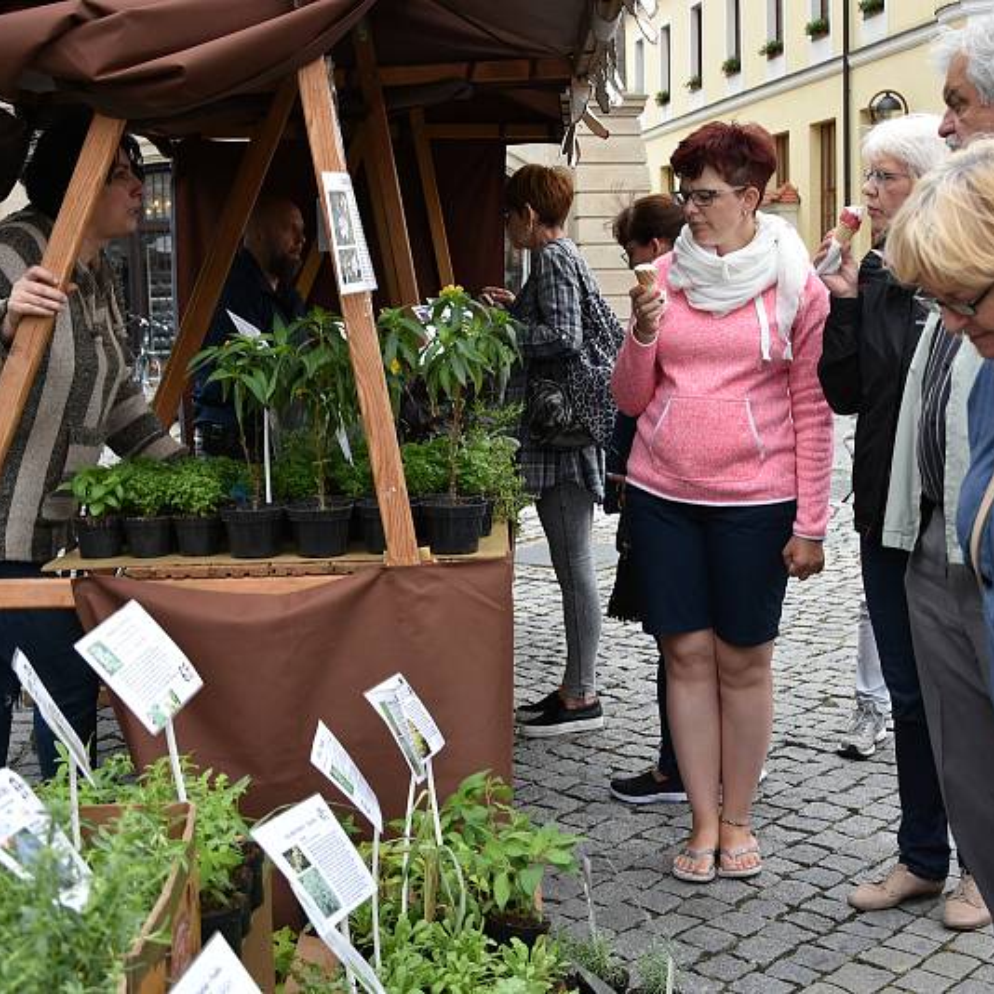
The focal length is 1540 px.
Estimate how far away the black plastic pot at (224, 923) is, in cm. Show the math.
Edges: (239, 899), (239, 953)
True span ≈ 7.8 cm
Apparent span = 953 − 899 = 54 px
Distance from the camera = focal length × true span ÷ apparent span = 1540 × 7.8 ÷ 54 = 222.4 cm
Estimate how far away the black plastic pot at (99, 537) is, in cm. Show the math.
Edges: (75, 537), (123, 537)
True span ≈ 9.8 cm
Apparent span = 123 − 75 = 48 px
Distance from the camera = focal length × true span ÷ apparent span = 1540 × 9.8 ÷ 48 = 314.4 cm
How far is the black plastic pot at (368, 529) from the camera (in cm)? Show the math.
Edges: (363, 498), (373, 554)
True span ≈ 11.9 cm
Apparent span = √((373 − 363)² + (554 − 498)²) = 57 px
Distance from the camera = focal length × true span ÷ apparent span = 1540 × 11.9 ÷ 57 = 321.5 cm
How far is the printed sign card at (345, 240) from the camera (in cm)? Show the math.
Edges: (332, 171), (359, 293)
True span ≈ 24.9 cm
Apparent span = √((359 − 332)² + (293 − 171)²) = 125 px
Distance from the camera = focal length × true span ÷ apparent span = 1540 × 24.9 ÷ 125 = 306.8 cm
